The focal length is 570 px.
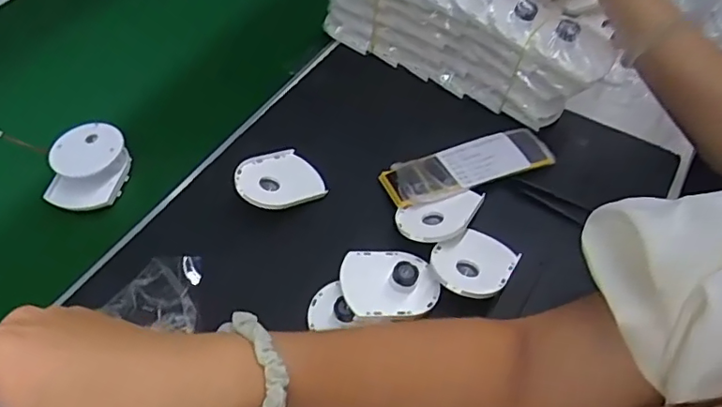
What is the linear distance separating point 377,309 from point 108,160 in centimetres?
27.9

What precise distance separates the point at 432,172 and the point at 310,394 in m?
0.263

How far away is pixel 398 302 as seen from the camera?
1.394 ft

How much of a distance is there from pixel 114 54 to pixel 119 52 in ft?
0.034

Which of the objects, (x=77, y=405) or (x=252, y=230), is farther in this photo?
(x=252, y=230)

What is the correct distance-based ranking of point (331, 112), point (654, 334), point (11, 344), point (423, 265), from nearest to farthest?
point (11, 344), point (654, 334), point (423, 265), point (331, 112)

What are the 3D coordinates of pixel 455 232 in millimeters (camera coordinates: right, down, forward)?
(74, 23, 449)

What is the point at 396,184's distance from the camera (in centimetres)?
49.4

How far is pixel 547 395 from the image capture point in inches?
12.48

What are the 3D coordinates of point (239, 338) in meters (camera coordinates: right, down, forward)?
(-0.054, 0.060, 0.252)

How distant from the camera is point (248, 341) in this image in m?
0.250

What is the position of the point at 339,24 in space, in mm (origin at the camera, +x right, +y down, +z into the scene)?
(-23, -196, 623)

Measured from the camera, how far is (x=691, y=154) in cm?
50.6

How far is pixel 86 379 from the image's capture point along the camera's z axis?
0.208m

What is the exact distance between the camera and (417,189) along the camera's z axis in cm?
47.6

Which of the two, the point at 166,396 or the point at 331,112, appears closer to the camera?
the point at 166,396

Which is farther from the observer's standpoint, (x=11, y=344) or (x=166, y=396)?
(x=166, y=396)

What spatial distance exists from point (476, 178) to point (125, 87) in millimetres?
989

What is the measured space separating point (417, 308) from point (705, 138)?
11.90 inches

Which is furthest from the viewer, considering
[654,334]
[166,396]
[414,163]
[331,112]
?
[331,112]

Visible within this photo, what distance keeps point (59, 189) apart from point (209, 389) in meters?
0.361

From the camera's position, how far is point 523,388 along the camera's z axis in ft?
1.049

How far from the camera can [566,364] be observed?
1.024ft
